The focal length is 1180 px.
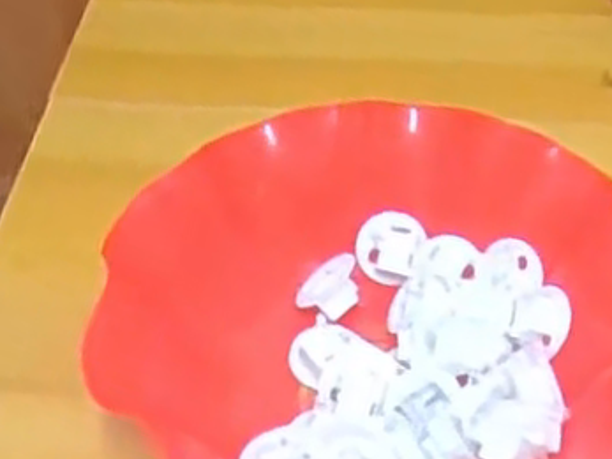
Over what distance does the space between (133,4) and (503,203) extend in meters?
0.29

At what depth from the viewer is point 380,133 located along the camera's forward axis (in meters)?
0.54

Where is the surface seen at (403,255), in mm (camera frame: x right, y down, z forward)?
(45, 12, 547)

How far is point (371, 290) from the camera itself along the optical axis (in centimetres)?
54.2

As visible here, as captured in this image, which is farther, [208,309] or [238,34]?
[238,34]

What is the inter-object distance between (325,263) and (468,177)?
0.250ft

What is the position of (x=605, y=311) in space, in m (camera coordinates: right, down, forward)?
(0.127, 0.035, 0.500)

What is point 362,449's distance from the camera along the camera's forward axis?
1.525ft

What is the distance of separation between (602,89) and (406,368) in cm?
24.3

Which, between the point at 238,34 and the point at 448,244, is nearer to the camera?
the point at 448,244

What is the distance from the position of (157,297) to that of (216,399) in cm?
5.1

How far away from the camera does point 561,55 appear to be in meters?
0.68

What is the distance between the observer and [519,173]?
525 millimetres

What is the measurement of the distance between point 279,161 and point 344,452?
14.1 centimetres

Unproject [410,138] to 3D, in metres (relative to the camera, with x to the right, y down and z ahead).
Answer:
(0.048, -0.042, 0.540)

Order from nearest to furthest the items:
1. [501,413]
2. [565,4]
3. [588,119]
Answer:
[501,413] → [588,119] → [565,4]

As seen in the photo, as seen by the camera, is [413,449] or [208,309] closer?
[413,449]

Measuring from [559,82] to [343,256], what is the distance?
0.647 feet

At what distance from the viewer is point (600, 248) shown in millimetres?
502

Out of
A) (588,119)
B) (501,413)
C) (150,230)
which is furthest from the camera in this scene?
(588,119)

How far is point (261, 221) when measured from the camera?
535 mm

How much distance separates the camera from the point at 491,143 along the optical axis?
0.53 metres

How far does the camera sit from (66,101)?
2.186 feet
